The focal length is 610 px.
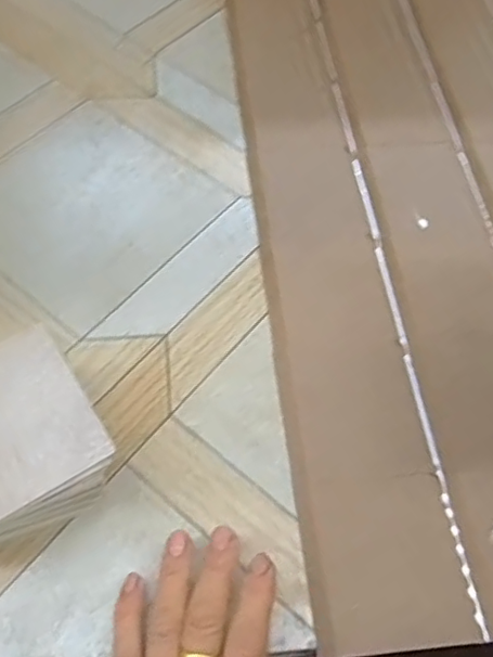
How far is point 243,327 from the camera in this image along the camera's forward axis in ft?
1.321

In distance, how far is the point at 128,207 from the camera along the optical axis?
1.468ft

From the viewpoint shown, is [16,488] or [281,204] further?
[281,204]

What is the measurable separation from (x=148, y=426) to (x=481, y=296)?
23.6cm

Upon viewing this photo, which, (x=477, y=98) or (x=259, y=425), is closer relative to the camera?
(x=259, y=425)

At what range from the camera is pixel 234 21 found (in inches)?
21.93

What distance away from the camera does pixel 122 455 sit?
35.1 cm

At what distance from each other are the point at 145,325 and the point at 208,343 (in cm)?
4.3

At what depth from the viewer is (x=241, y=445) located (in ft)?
1.194

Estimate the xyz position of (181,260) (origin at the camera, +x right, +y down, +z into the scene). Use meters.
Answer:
(-0.046, -0.048, 0.431)

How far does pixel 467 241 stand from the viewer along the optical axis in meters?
0.443

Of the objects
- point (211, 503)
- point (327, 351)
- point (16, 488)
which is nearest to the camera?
point (16, 488)

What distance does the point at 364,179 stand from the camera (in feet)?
1.542

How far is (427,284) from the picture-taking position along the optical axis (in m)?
0.421

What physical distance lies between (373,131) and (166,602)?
0.375 metres

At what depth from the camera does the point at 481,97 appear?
1.729 feet

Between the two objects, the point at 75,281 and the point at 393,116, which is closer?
the point at 75,281

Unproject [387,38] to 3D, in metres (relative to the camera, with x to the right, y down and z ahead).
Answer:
(0.131, -0.270, 0.569)

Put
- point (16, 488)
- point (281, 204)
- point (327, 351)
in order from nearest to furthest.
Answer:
point (16, 488) → point (327, 351) → point (281, 204)

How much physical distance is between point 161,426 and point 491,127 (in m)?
0.367

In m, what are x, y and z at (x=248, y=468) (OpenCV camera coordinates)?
(0.001, 0.081, 0.357)

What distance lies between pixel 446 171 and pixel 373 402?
0.696 ft

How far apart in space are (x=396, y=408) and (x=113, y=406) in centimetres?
17.1
